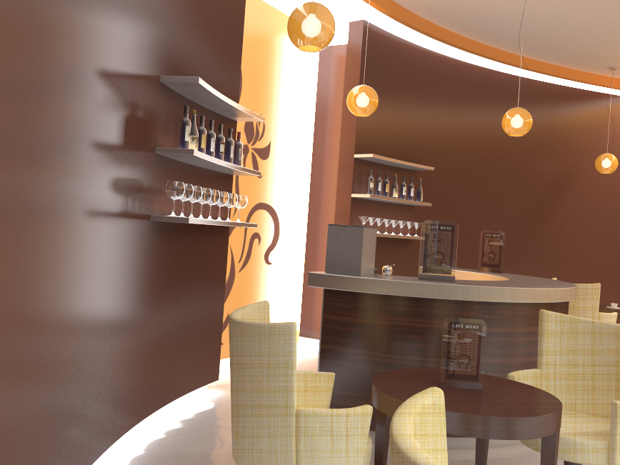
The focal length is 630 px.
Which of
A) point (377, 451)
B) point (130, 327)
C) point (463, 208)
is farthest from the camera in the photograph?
point (463, 208)

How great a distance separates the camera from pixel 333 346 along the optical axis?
14.1 feet

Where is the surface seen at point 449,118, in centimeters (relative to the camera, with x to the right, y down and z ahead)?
(185, -151, 840)

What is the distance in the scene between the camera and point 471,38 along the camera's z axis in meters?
8.16

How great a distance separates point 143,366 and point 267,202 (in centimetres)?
333

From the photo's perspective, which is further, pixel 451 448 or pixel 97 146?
pixel 451 448

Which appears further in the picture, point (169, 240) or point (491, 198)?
point (491, 198)

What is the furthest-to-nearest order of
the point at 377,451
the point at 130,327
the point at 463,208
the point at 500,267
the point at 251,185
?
the point at 463,208
the point at 251,185
the point at 500,267
the point at 130,327
the point at 377,451

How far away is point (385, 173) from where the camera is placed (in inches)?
299

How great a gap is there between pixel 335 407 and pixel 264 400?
1.84m

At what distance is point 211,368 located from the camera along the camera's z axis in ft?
16.7

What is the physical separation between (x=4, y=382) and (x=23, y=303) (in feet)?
0.88

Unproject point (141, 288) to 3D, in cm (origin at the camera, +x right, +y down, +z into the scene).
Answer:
(-103, 34, 385)

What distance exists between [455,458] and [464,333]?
141 cm

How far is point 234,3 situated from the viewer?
504 cm

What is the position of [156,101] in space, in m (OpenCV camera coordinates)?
(-0.94, -0.80, 3.86)

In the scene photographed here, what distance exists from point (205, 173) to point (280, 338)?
253 centimetres

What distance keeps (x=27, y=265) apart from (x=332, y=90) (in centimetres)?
648

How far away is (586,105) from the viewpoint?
9609mm

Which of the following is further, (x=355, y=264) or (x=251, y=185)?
(x=251, y=185)

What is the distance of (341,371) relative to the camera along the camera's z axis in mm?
4277

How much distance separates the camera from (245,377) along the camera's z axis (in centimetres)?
262

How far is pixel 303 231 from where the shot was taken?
775 cm
